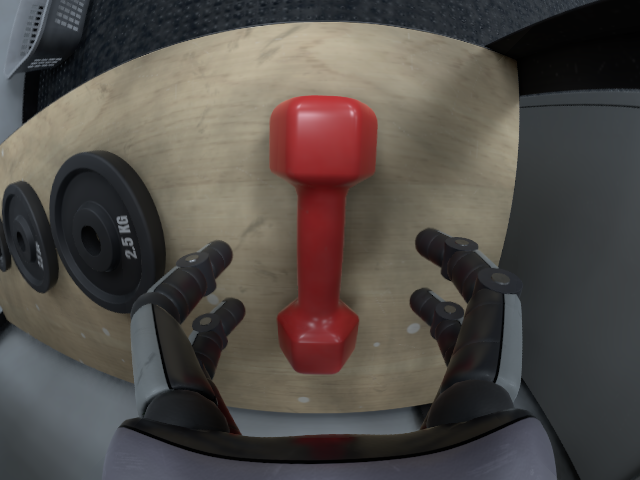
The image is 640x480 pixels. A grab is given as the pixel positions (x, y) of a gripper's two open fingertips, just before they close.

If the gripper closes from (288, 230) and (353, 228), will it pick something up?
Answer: Yes

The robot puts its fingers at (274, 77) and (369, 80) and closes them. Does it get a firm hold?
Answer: No

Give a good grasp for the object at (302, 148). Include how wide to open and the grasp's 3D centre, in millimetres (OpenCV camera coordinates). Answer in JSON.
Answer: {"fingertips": [[284, 238], [356, 240]], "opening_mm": 50, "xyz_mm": [0, 0, 175]}

